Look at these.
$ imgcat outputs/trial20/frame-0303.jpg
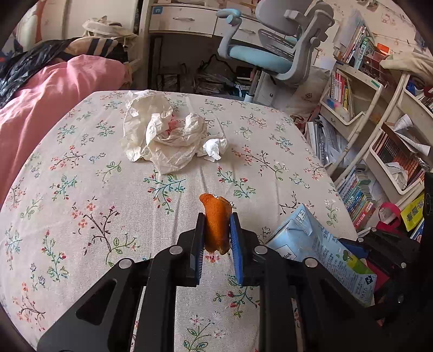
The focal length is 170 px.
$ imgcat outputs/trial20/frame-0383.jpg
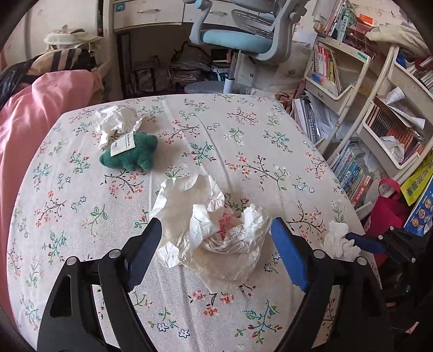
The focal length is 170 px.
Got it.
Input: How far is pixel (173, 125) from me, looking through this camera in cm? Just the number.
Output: 23
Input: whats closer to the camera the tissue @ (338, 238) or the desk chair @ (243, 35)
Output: tissue
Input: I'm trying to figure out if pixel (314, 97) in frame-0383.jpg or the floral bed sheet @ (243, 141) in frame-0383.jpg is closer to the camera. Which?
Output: floral bed sheet @ (243, 141) in frame-0383.jpg
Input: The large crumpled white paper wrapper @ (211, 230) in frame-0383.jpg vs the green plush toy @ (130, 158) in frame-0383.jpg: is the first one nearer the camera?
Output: Yes.
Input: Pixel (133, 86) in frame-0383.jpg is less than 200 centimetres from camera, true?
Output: Yes.
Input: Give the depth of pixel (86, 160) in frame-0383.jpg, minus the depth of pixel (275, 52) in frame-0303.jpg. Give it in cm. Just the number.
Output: -36
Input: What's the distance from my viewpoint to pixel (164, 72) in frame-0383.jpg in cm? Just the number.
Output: 107
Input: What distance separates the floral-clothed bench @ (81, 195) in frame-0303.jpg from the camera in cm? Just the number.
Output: 13
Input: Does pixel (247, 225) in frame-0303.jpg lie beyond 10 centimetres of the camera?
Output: Yes.
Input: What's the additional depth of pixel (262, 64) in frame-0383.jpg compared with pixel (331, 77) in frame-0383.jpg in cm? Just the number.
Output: 25
